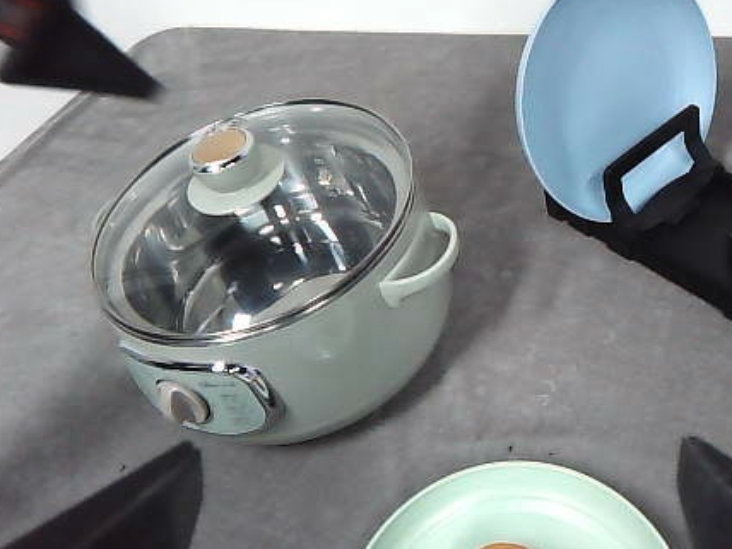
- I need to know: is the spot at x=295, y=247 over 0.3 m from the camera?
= Yes
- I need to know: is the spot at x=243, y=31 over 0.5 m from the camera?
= Yes
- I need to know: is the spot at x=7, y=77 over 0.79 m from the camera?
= No
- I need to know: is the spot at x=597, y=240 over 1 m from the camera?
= No
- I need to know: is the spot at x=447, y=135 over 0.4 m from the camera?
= Yes
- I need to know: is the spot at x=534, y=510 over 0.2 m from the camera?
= Yes
